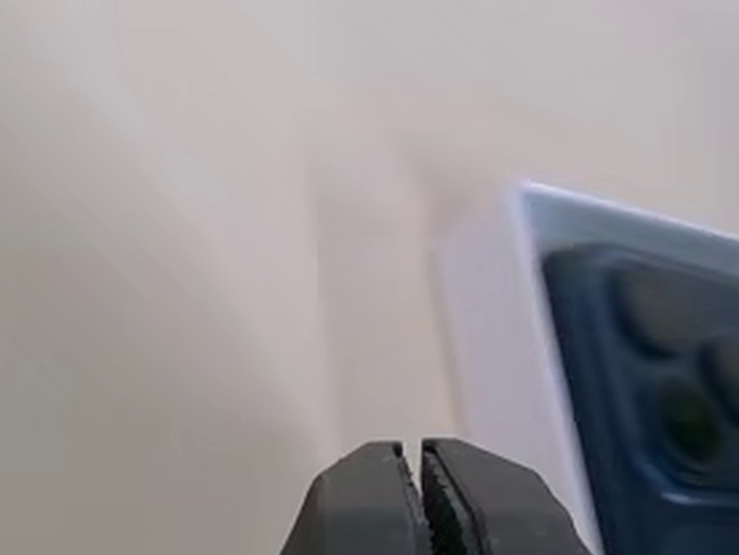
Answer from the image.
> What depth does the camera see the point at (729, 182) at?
8.8 in
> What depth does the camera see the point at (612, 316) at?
6.3 in
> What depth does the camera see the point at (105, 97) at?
5.6 in
